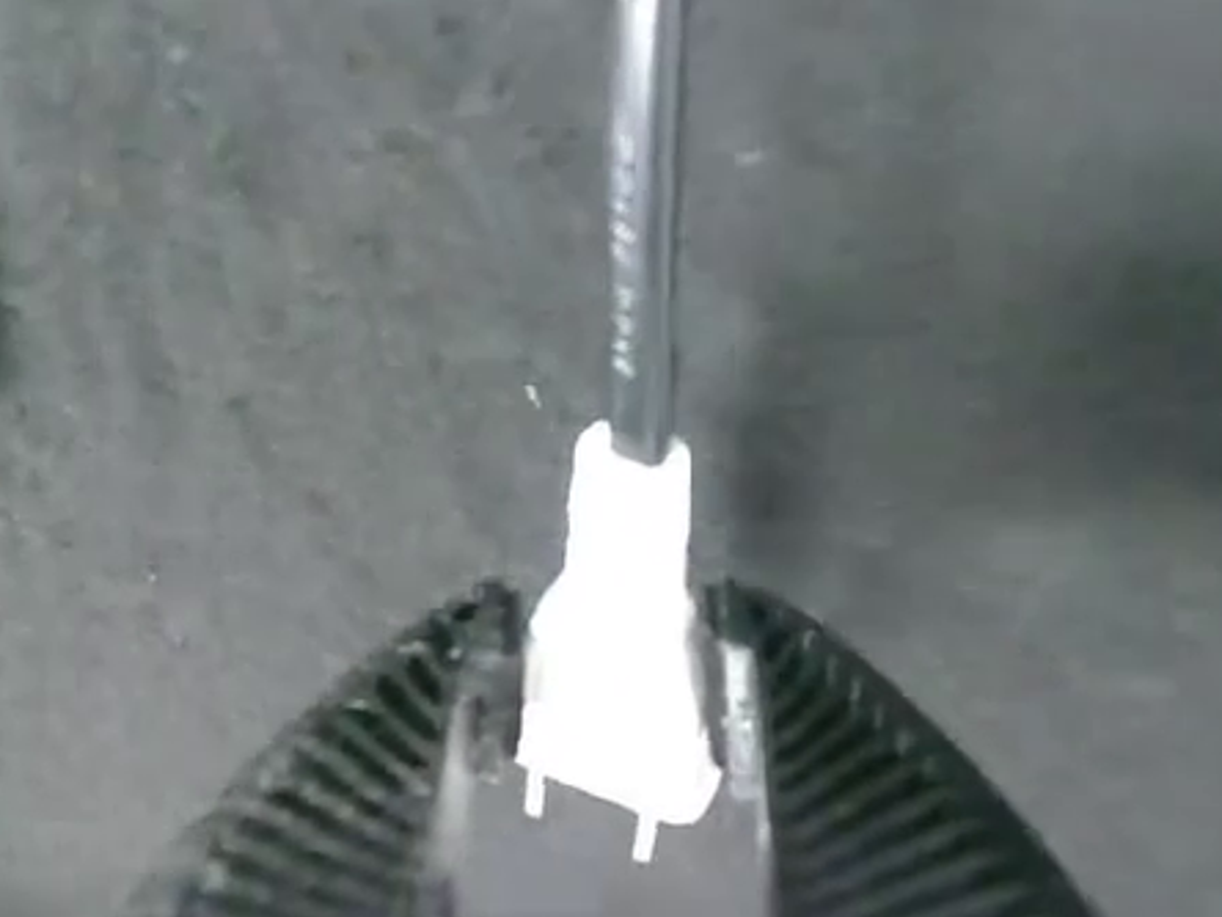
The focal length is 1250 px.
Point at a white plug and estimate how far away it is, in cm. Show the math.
Pixel: (615, 725)
Endpoints: (527, 650), (697, 634)
Size in pixels = sqrt((697 - 527)^2 + (650 - 634)^2) = 171 px
Real size ≈ 1.6 cm
Depth = focal length * real size / size in pixels = 1250 * 1.6 / 171 = 11.7 cm
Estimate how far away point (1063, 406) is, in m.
0.13
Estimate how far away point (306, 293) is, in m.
0.13
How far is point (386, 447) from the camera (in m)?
0.15
